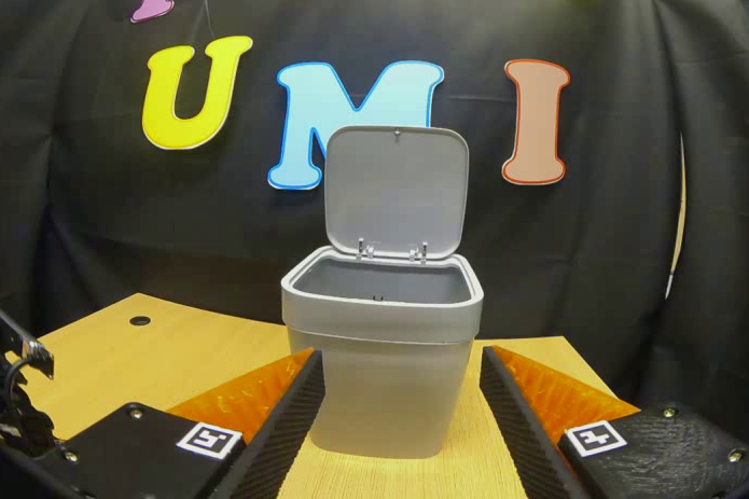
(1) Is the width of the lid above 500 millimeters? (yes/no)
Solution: No
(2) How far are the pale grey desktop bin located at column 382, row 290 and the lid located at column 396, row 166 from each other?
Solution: I get 209 millimeters.
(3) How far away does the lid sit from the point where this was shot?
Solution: 458 millimeters or so.
